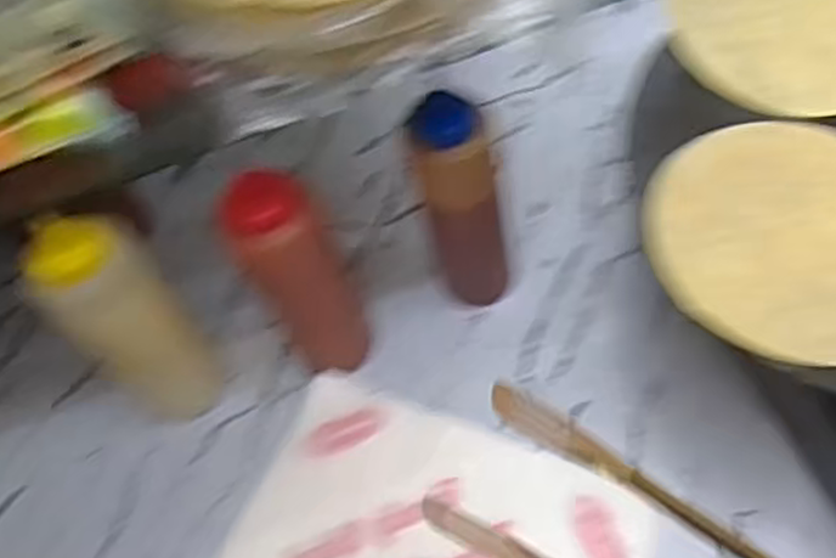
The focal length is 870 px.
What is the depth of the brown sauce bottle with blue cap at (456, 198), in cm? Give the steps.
Endpoints: (432, 90), (492, 304)
True span ≈ 15.2 cm
Span in pixels = sqrt((492 - 432)^2 + (304 - 90)^2) = 222 px
Distance from the camera = focal length * true span / span in pixels = 870 * 15.2 / 222 = 59.6 cm
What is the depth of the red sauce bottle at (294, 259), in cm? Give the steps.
Endpoints: (234, 177), (361, 366)
True span ≈ 14.9 cm
Span in pixels = sqrt((361 - 234)^2 + (366 - 177)^2) = 228 px
Distance from the camera = focal length * true span / span in pixels = 870 * 14.9 / 228 = 56.9 cm
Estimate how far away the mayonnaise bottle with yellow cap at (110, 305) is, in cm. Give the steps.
Endpoints: (37, 223), (217, 403)
True span ≈ 16.3 cm
Span in pixels = sqrt((217 - 37)^2 + (403 - 223)^2) = 255 px
Distance from the camera = focal length * true span / span in pixels = 870 * 16.3 / 255 = 55.6 cm
